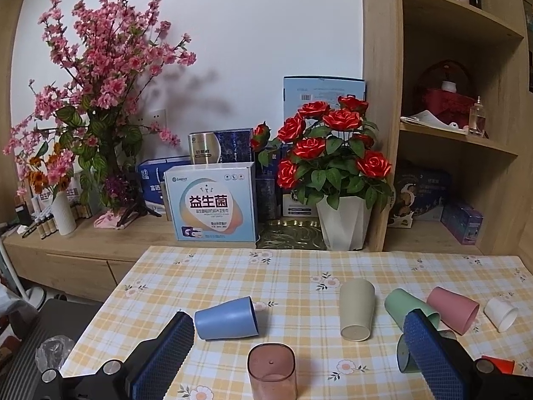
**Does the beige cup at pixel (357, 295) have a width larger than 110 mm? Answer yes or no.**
no

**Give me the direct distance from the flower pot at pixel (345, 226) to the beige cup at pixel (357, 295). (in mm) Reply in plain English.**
265 mm or so.

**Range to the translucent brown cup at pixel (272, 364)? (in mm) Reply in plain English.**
Roughly 307 mm from the viewpoint.

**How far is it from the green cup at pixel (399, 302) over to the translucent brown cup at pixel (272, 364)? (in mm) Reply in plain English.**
It comes to 275 mm.

